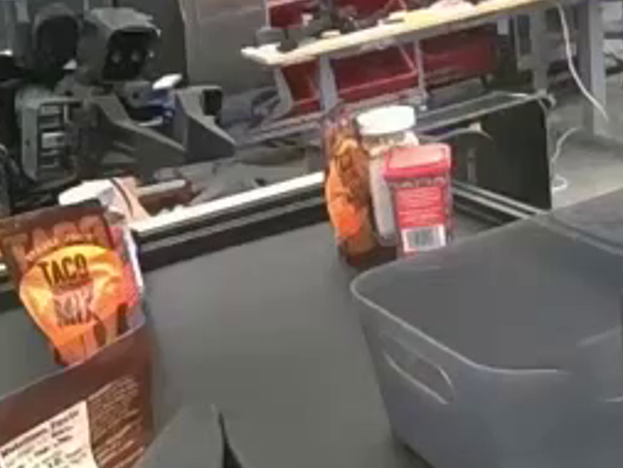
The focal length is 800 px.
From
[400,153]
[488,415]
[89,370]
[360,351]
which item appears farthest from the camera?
[400,153]

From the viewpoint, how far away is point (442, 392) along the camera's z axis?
357mm

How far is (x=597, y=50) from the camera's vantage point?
472.2 cm

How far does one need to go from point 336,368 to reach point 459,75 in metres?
4.42

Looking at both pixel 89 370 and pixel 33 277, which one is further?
pixel 33 277

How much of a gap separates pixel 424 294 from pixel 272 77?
413.2 centimetres

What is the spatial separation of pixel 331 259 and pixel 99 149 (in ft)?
0.75

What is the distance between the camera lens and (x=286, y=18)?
4758 mm

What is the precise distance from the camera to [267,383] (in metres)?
0.50

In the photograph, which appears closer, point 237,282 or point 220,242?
point 237,282

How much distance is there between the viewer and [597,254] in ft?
1.59

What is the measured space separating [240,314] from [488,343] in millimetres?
212

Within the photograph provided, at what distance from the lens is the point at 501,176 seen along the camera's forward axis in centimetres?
297.6

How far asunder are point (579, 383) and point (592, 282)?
0.574 feet

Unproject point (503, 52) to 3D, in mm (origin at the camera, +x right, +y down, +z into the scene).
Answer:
(1014, -984, 4816)

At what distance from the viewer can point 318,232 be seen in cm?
76.7

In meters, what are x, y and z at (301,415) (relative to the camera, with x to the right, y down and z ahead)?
(-0.007, 0.104, 0.462)

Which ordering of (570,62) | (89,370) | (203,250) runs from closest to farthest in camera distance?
1. (89,370)
2. (203,250)
3. (570,62)

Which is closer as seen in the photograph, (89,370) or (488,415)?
(89,370)

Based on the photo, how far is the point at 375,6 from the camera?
16.066ft

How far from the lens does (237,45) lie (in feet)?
14.52

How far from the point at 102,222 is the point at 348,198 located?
21.8 cm

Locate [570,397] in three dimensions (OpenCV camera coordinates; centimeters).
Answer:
(9.3, 6.2, 31.9)
